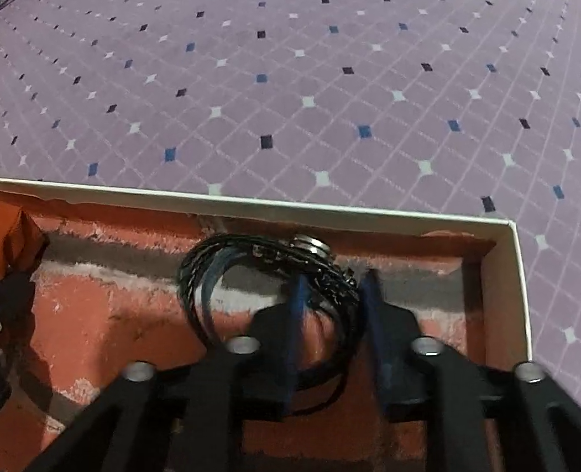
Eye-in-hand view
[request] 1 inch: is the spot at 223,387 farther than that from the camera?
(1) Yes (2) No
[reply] 1
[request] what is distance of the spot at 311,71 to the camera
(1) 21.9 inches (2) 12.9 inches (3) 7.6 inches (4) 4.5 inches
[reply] 3
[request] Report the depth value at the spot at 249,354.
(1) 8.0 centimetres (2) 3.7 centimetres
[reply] 1
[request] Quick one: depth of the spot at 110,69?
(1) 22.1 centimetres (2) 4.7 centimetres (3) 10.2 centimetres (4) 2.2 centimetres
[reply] 1
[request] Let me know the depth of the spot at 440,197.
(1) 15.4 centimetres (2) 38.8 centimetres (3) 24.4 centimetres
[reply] 1
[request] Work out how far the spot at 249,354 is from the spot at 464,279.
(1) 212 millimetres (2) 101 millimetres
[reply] 2
